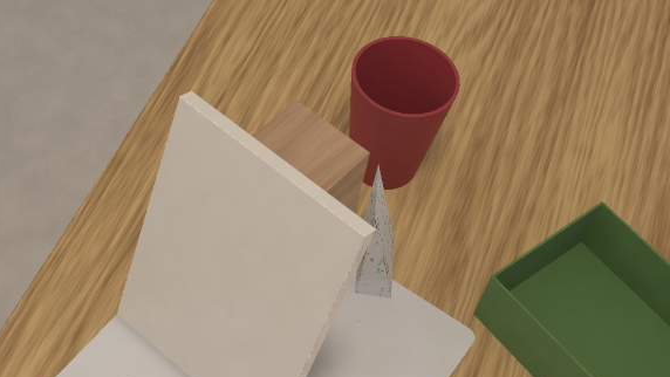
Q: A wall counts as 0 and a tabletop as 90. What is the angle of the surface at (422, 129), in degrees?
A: 7
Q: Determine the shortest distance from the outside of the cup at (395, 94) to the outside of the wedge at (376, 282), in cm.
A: 4.0
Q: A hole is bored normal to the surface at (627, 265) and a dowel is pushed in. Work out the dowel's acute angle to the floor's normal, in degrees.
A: 90
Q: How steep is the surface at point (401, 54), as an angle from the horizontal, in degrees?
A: 83
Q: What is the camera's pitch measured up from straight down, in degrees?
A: 38
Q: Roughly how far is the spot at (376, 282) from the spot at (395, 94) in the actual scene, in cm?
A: 16.6
